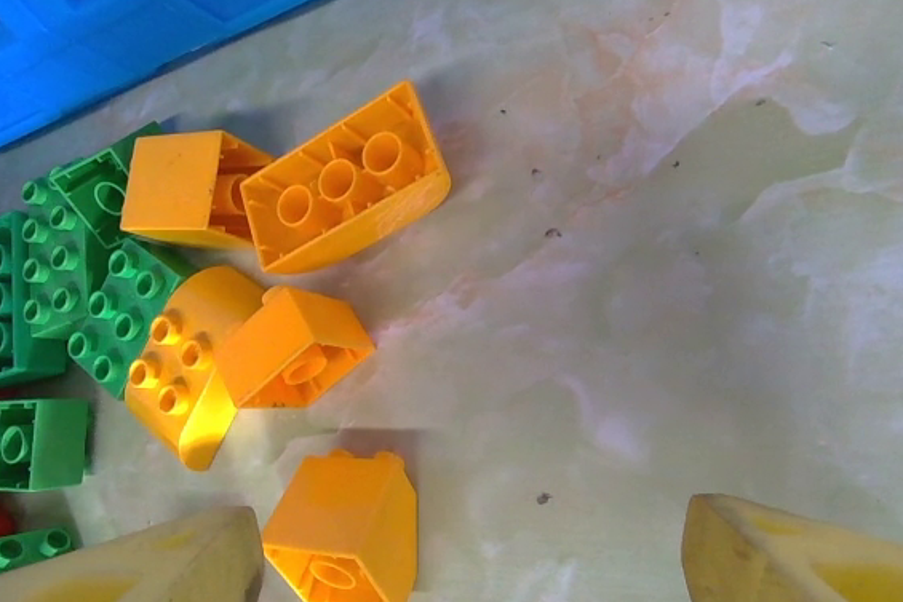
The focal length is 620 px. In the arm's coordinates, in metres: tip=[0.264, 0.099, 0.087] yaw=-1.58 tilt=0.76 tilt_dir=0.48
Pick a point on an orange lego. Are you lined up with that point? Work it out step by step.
Orange lego: pixel (344, 529)
Spot straight below the gripper: (592, 483)
Error right in the image ≈ -0.057 m
Error up in the image ≈ -0.010 m
Image right, in the arm's axes = (cos(yaw), sin(yaw)) = (cos(-1.58), sin(-1.58)) = (-0.009, -1.000)
Image up, in the arm's axes = (-sin(yaw), cos(yaw)) = (1.000, -0.009)
Move = error right × image right + error up × image up = -0.057 × (-0.009, -1.000) + (-0.010) × (1.000, -0.009) = (-0.009, 0.057) m
Target = tip + move = (0.264, 0.099) + (-0.009, 0.057) = (0.255, 0.156) m
Length of the move = √((-0.009)² + 0.057²) = 0.058 m
Lined up (within 0.02 m)? 0.058 ≥ 0.02, so no
